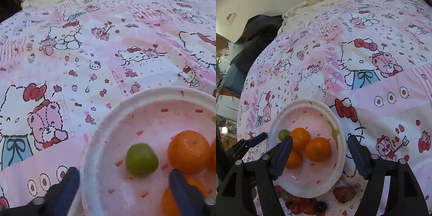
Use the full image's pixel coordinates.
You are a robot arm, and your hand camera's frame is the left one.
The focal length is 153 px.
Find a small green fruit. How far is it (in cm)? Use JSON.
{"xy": [142, 159], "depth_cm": 13.7}
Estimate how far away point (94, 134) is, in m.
0.146
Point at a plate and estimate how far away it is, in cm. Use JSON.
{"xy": [197, 95], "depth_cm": 16.9}
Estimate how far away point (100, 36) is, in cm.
25.0
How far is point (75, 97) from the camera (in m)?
0.179
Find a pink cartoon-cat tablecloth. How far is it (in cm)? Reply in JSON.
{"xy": [98, 53], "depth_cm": 22.3}
